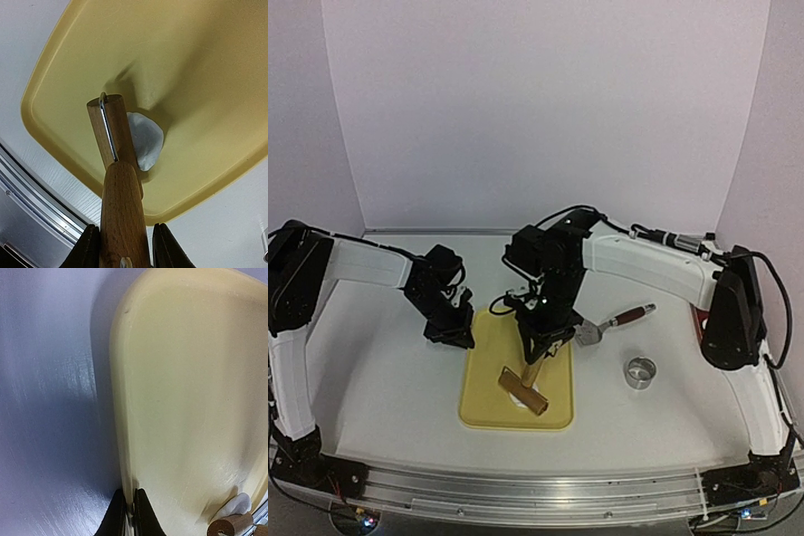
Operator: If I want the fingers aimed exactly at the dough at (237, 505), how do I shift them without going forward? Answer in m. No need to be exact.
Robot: Right: 0.12 metres, down: 0.09 metres
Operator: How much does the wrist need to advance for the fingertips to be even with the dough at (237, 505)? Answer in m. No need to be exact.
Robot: 0.04 metres
